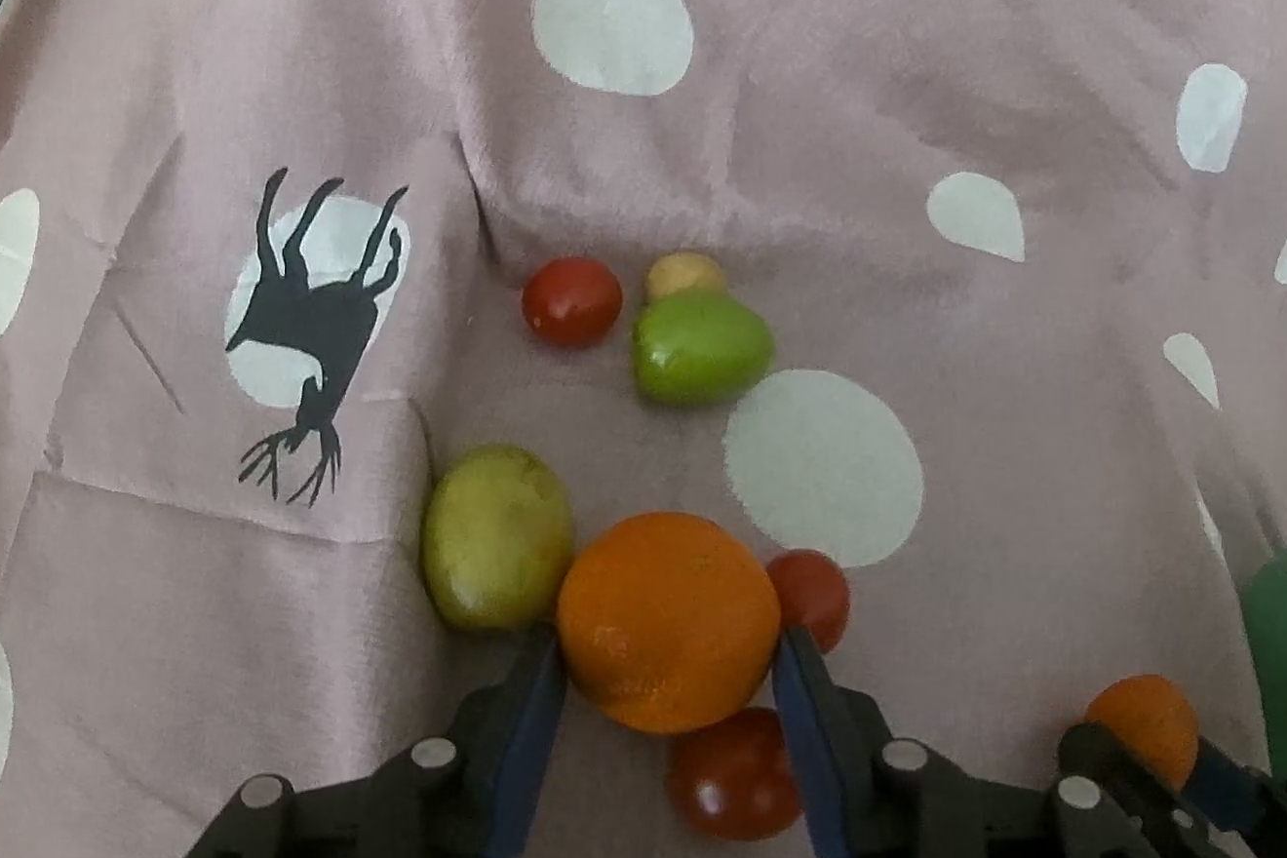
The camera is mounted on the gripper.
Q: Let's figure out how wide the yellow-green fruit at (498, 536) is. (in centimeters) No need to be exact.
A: ~3 centimeters
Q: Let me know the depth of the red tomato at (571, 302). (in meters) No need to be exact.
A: ~0.16 meters
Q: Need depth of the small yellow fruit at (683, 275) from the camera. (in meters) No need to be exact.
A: ~0.17 meters
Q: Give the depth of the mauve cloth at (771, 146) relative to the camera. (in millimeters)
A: ~199 millimeters
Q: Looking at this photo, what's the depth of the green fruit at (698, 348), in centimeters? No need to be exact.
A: ~16 centimeters
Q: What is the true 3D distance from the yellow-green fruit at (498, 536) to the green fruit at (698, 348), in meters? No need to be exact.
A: ~0.08 meters
